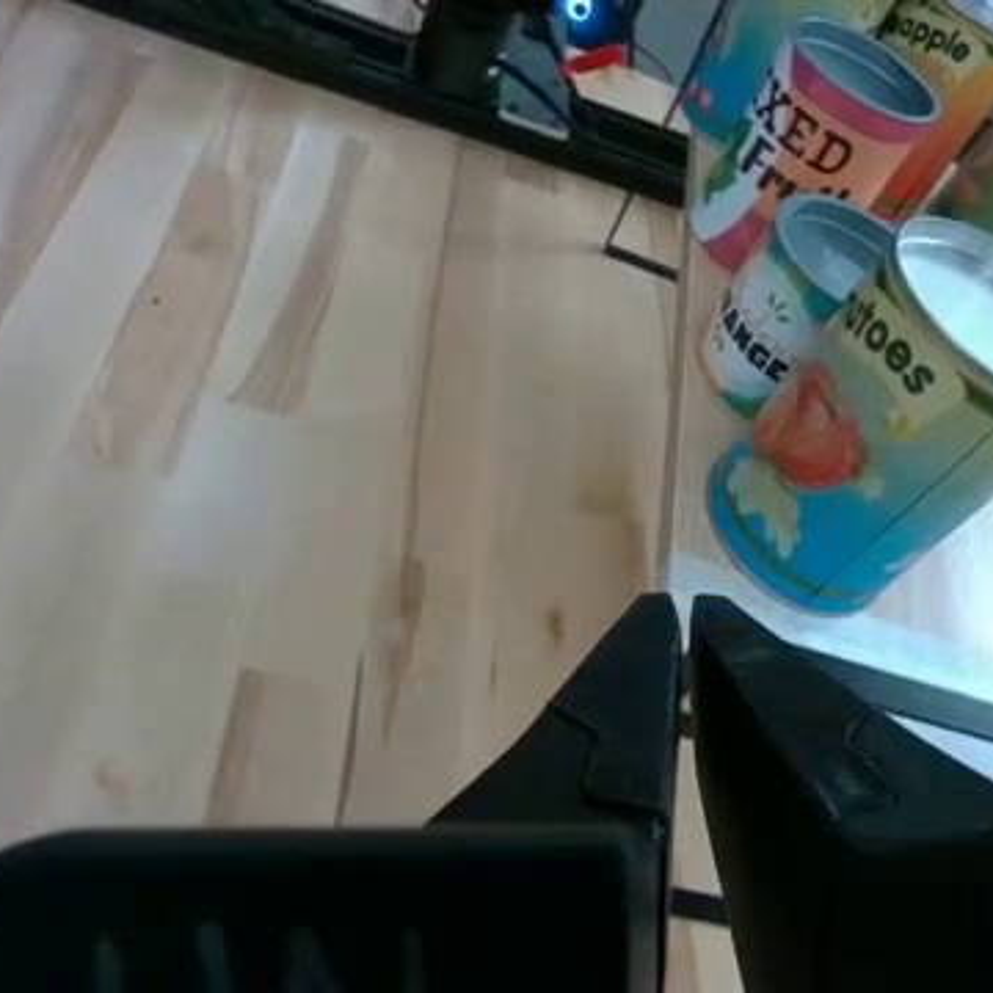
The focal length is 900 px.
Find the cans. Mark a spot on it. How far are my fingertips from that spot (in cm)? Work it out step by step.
Where the fingertips would meet: pixel (700, 651), depth ~ 10.9 cm
Cans: pixel (911, 415), depth ~ 21.5 cm
Forward = object depth - fingertip depth = 21.5 - 10.9 = 10.6 cm
Right of the fingertips ~ 6.1 cm
Down from the fingertips ~ -3.8 cm
Distance = sqrt(forward**2 + right**2 + down**2) = sqrt(10.6**2 + 6.1**2 + (-3.8)**2) = 12.8 cm
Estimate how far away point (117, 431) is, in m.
0.380
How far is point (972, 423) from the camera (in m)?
0.209
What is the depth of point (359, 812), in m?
0.328
